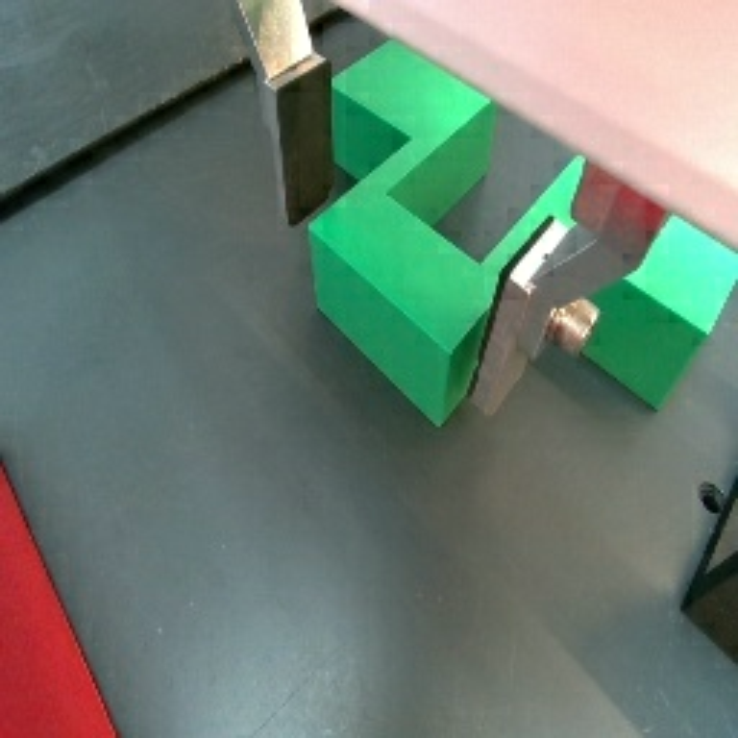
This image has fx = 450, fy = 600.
lens-to-spot at pixel (67, 203) distance - 21.2 centimeters
depth reading for the spot at pixel (641, 707) - 11.1 centimeters
the spot at pixel (275, 266) camera range - 18.8 centimeters
the spot at pixel (128, 237) camera range - 19.9 centimeters
the spot at pixel (410, 609) z distance from camera - 12.3 centimeters
